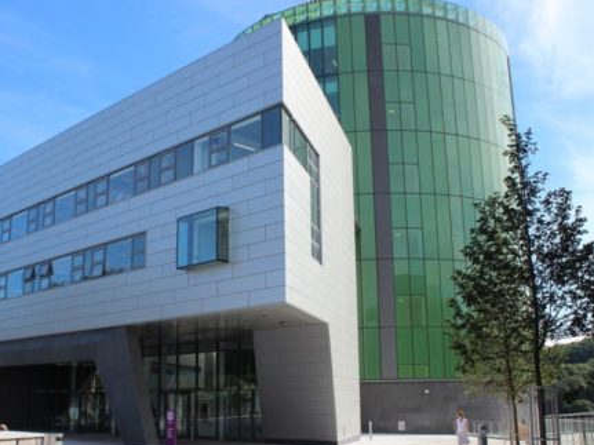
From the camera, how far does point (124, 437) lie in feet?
84.9

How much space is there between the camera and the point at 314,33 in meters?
46.7

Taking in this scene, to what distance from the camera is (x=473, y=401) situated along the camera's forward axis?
40918mm

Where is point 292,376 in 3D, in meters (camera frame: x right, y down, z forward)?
(-0.16, 5.89, 27.02)

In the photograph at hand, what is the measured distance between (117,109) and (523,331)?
19.2m

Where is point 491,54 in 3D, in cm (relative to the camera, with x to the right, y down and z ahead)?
(1307, -1133, 4838)

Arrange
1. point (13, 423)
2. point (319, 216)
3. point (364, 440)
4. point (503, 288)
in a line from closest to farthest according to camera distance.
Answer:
point (503, 288) → point (319, 216) → point (364, 440) → point (13, 423)

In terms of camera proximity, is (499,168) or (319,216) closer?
(319,216)

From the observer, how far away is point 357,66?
45.4 metres

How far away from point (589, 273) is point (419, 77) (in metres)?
32.1

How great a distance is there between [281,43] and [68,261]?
13.7 m

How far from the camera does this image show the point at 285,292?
21414 millimetres

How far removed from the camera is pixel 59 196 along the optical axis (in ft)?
103

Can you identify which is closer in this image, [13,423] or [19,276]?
[19,276]

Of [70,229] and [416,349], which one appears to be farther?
[416,349]

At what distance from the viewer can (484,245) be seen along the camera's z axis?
16.3m

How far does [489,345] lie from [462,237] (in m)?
25.7

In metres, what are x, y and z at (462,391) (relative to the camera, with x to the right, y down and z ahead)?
(9.41, 9.67, 40.86)

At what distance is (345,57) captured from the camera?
45689mm

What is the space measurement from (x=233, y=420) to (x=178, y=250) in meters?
9.90

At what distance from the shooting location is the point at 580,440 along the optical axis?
1916 cm

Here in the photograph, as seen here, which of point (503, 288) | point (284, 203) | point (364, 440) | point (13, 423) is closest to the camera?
point (503, 288)

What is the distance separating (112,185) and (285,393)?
35.8 feet
